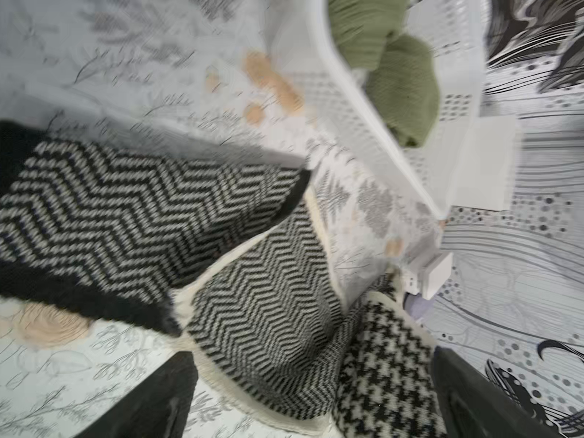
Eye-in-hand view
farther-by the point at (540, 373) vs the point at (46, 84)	38.5 cm
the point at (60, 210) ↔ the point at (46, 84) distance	7.1 cm
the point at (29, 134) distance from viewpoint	14.9 cm
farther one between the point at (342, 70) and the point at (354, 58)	the point at (354, 58)
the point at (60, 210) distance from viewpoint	15.8 cm
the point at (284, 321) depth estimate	31.0 cm
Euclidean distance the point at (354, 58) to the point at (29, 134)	25.5 cm
